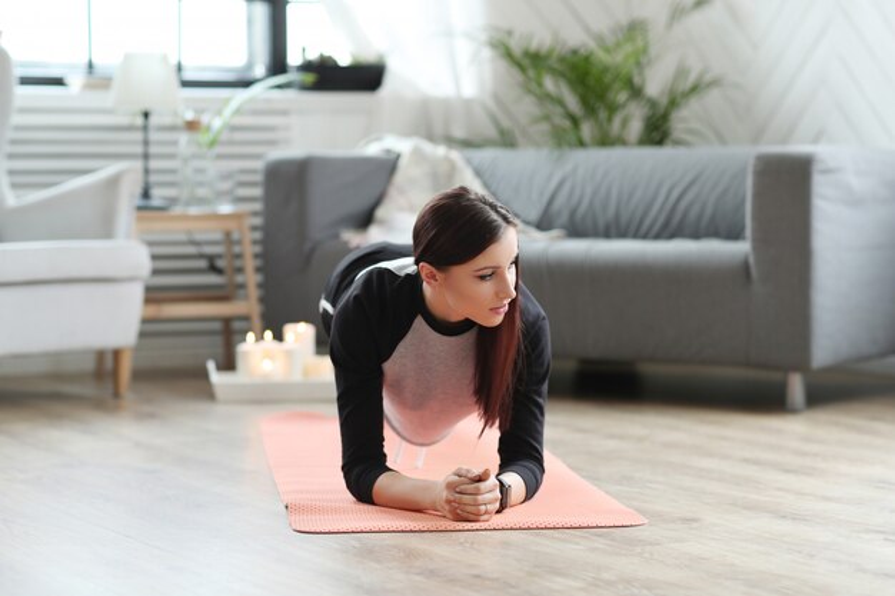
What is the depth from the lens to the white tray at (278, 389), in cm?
384.0
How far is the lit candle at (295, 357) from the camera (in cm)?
388.7
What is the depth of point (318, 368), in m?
3.904
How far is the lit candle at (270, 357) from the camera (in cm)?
388.3
